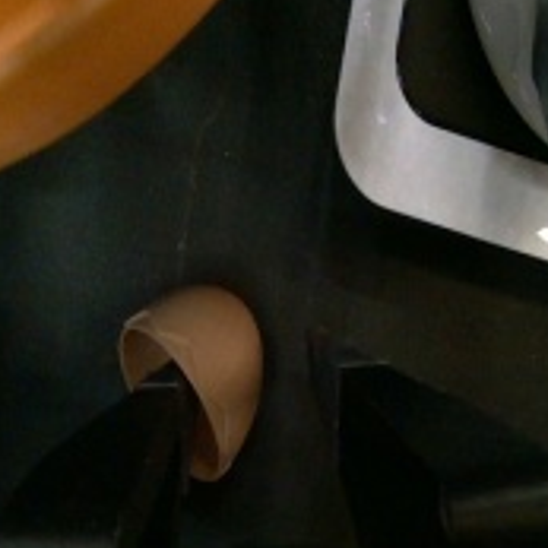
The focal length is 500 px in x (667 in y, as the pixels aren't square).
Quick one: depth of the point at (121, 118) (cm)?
14.5 cm
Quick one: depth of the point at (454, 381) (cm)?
15.6 cm
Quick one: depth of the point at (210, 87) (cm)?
14.7 cm
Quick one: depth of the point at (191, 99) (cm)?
14.6 cm
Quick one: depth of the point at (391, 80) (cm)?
13.9 cm
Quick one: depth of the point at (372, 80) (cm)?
13.9 cm
